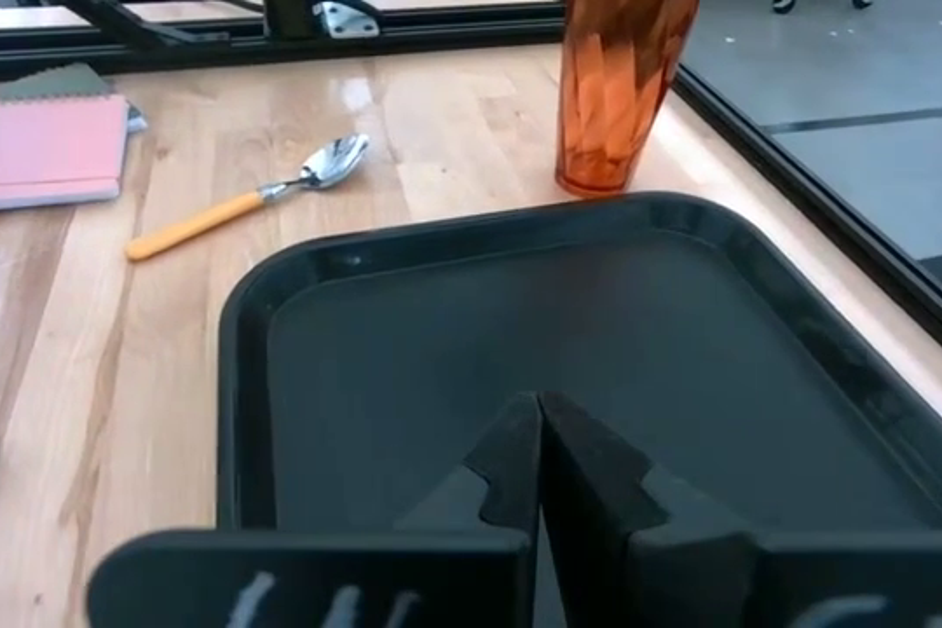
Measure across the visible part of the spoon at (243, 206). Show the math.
Physical size ≈ 18.5 cm
Edge pixels: (134, 260), (366, 147)
Size in pixels = √((366 - 134)² + (260 - 147)²) = 258 px
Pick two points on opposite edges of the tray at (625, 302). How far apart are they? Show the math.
Physical size ≈ 36.1 cm
Edge pixels: (220, 364), (881, 362)
Size in pixels = √((881 - 220)² + (364 - 362)²) = 661 px
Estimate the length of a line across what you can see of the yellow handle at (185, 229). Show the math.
Physical size ≈ 9.5 cm
Edge pixels: (126, 255), (262, 197)
Size in pixels = √((262 - 126)² + (255 - 197)²) = 148 px
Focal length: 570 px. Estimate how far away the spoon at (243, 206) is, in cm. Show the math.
Distance = focal length · physical size / size in pixels = 570 · 18.5 / 258 = 40.9 cm
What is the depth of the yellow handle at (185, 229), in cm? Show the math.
Distance = focal length · physical size / size in pixels = 570 · 9.5 / 148 = 36.6 cm
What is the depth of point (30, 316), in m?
0.329
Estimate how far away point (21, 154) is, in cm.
41.4
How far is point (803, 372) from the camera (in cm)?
33.4
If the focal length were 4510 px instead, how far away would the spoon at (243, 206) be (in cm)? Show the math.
Distance = focal length · physical size / size in pixels = 4510 · 18.5 / 258 = 323.4 cm
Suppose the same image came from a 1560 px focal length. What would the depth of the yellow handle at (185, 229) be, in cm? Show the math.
Distance = focal length · physical size / size in pixels = 1560 · 9.5 / 148 = 100.1 cm
